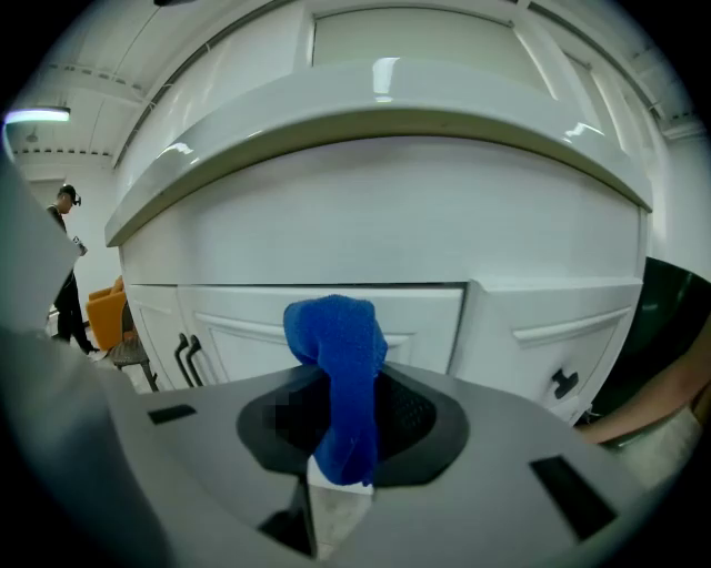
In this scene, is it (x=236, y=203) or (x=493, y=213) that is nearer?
(x=493, y=213)

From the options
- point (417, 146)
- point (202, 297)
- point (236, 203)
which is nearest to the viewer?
point (417, 146)

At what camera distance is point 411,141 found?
0.280 ft

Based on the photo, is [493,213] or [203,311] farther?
[203,311]

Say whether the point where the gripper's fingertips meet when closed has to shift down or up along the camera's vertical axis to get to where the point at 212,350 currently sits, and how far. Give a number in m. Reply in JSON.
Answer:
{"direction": "down", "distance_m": 0.038}

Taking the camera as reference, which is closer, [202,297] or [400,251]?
[400,251]

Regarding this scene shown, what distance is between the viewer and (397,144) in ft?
0.286

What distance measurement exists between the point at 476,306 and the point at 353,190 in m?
0.115

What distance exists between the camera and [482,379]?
0.124m

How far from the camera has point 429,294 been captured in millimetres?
111

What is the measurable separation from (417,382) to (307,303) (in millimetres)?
73

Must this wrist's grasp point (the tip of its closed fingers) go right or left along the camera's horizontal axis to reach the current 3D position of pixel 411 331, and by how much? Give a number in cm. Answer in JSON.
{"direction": "right", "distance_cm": 4.9}

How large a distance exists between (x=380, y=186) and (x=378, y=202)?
1.0 centimetres

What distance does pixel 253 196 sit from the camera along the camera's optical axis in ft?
0.359

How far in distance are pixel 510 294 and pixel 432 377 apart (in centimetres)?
8.2

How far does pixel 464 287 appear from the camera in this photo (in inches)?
4.12

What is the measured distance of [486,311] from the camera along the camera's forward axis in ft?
0.332

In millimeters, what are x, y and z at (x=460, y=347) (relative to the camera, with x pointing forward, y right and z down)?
(118, 85, 56)

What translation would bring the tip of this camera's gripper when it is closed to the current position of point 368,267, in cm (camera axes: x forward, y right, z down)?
(0.6, 1.5, -6.1)

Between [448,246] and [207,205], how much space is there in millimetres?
204

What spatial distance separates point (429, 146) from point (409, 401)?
14.2 centimetres

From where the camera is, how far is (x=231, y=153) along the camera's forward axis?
8.4 centimetres

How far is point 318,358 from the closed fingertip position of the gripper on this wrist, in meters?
0.028

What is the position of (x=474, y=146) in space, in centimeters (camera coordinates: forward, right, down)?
(7.9, 7.8, -8.7)

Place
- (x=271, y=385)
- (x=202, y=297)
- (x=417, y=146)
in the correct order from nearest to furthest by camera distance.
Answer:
(x=271, y=385) < (x=417, y=146) < (x=202, y=297)

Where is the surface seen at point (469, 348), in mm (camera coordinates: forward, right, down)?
(116, 92, 57)

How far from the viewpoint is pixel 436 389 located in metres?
0.061
